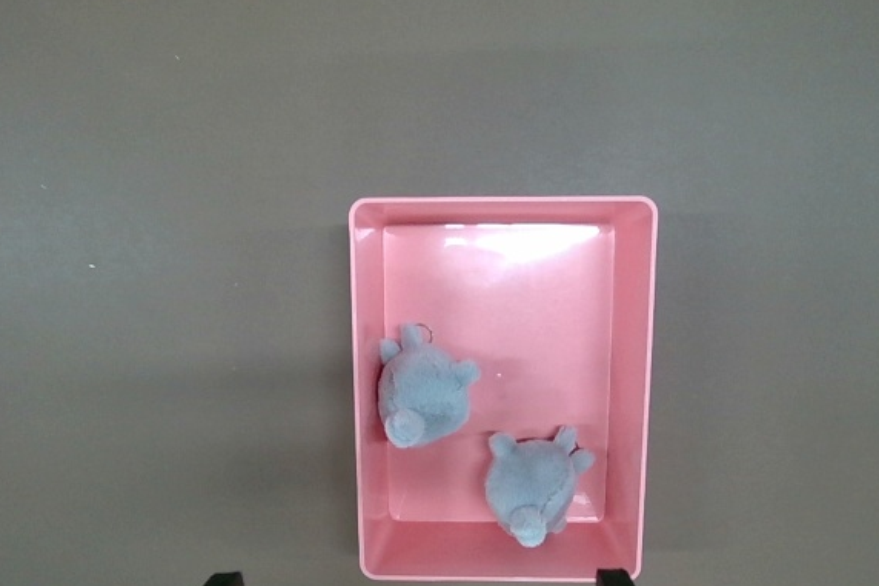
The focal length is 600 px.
<question>Is the Euclidean distance from the gripper fingertips to the pink bin at (534,288) greater than 76 centimeters? (yes/no)</question>
<answer>no</answer>
<question>What lateral direction should the gripper take to approach the pale grey-blue plush toy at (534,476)?</question>
<answer>right</answer>
<question>Using the pink bin at (534,288) as the origin, is the pale grey-blue plush toy up or down along the image's vertical axis?</question>
<answer>down</answer>
<question>Would the fingertips end up beyond the pale grey-blue plush toy if the gripper moved forward exactly 70 centimeters? (yes/no)</question>
<answer>yes</answer>
